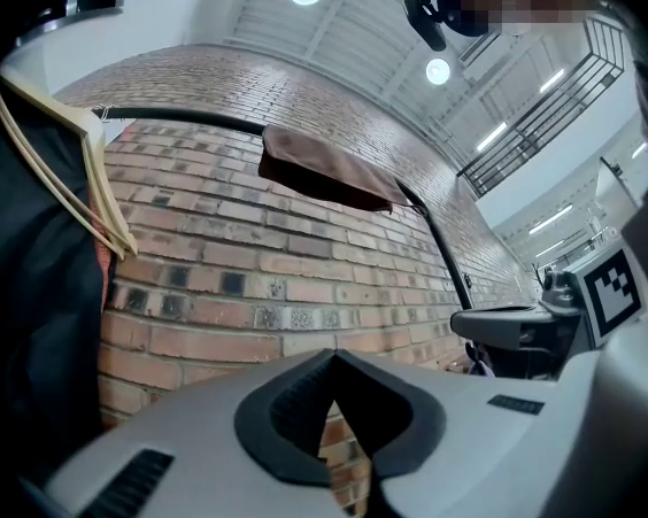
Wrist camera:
the spot at pixel x=380, y=139 range from camera: 128.0 cm.
excess range of the spot at pixel x=390, y=353 relative to the spot at pixel x=263, y=126: 13.8 cm.
the spot at pixel x=438, y=159 observed depth: 262.3 cm.
the spot at pixel x=447, y=322 distance to camera: 57.0 cm.
camera range gap the spot at pixel x=441, y=193 over the spot at pixel x=460, y=248: 40.3 cm.
